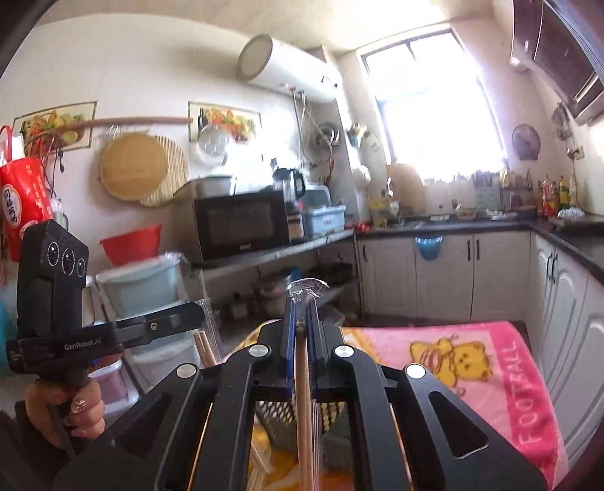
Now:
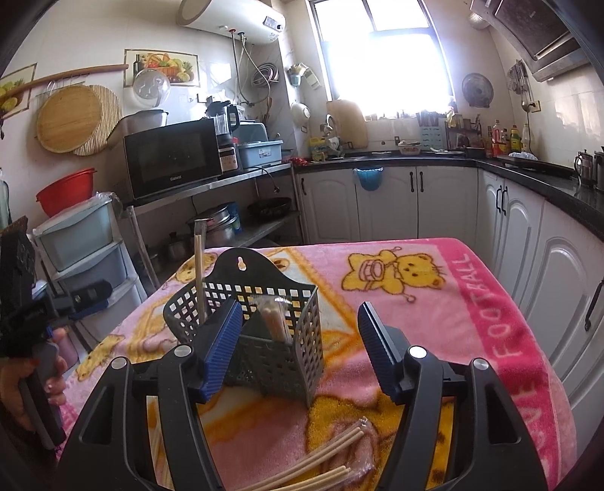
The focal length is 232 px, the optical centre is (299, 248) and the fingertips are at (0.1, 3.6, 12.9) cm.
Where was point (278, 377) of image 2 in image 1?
[346, 460]
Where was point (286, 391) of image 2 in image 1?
[350, 470]
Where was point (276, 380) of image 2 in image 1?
[343, 461]
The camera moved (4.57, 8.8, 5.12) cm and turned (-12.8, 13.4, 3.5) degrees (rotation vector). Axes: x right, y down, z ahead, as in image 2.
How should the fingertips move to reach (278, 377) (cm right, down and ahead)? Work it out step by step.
Same point in image 1: (346, 460)
Lens distortion: too large to triangulate
Estimated depth: about 21.2 cm
Right of the camera: about -2.2 cm
Down from the camera: about 13.3 cm
From the fingertips = (right, down, depth) - fingertips = (-2.2, 13.3, 21.2) - (0.1, 3.6, 12.9) = (-2.3, 9.7, 8.3) cm
Between the fingers? no
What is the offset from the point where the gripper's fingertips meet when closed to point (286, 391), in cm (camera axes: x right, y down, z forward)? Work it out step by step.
Same point in image 1: (350, 470)
Lens distortion: too large to triangulate
Estimated depth: about 22.1 cm
Right of the camera: about -1.5 cm
Down from the camera: about 15.8 cm
From the fingertips = (right, down, depth) - fingertips = (-1.5, 15.8, 22.1) - (0.1, 3.6, 12.9) = (-1.6, 12.2, 9.2) cm
Between the fingers? no
